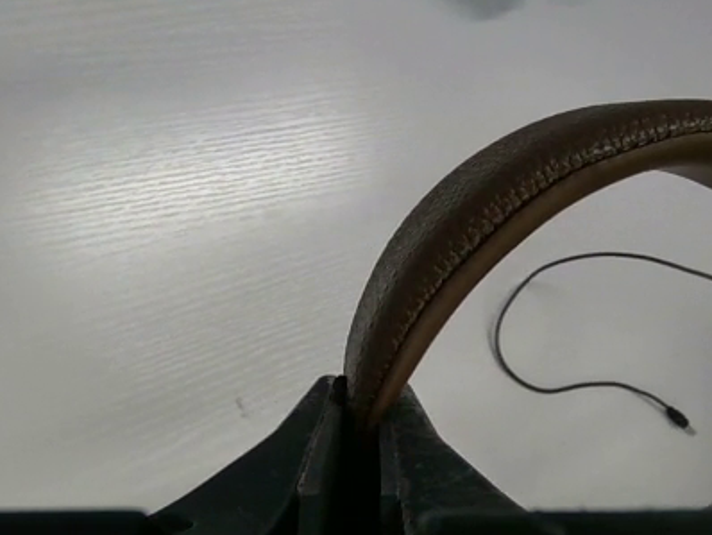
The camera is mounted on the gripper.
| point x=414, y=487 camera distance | 3.3 inches. |
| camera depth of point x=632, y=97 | 20.7 inches. |
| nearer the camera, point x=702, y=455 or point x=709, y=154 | Point x=709, y=154. |
